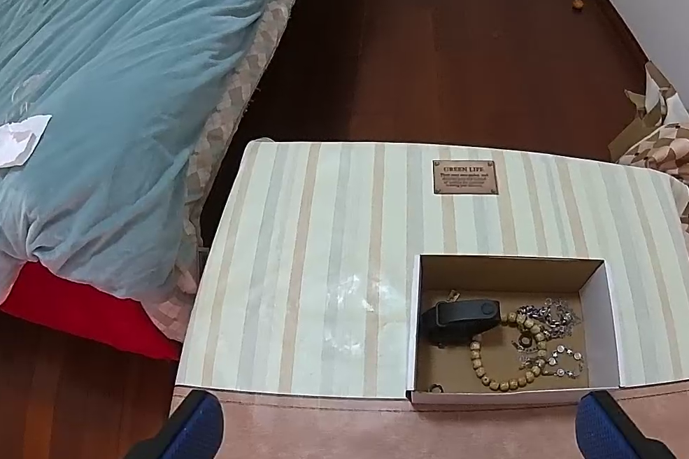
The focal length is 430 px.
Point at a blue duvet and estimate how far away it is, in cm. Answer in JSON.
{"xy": [119, 18], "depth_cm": 52.9}
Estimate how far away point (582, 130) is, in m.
1.12
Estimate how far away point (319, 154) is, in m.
0.52
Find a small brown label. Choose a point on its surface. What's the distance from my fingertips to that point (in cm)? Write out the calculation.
Where the fingertips would meet: pixel (396, 379), depth ≈ 13.1 cm
Small brown label: pixel (454, 176), depth ≈ 49.6 cm
Forward = object depth - fingertip depth = 49.6 - 13.1 = 36.5 cm
Right of the fingertips ≈ 6.8 cm
Down from the fingertips ≈ -14.2 cm
Total distance = √(forward² + right² + down²) = √(36.5² + 6.8² + (-14.2)²) = 39.8 cm
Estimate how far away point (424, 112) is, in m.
1.17
